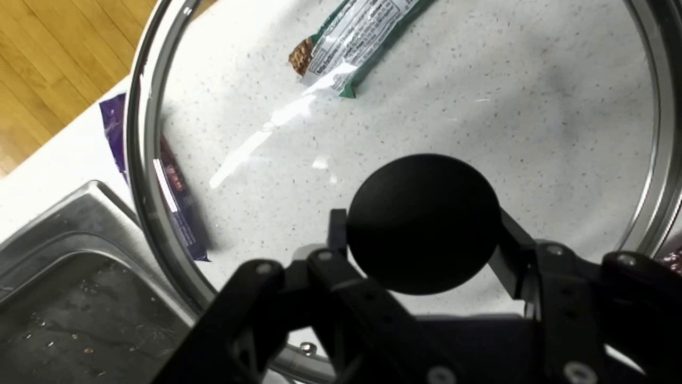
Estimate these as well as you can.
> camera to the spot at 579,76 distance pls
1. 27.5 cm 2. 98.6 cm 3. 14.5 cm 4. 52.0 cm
1
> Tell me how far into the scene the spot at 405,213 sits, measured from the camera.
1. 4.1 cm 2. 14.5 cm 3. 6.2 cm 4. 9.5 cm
2
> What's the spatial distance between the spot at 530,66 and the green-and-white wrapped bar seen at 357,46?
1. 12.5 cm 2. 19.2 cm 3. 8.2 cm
1
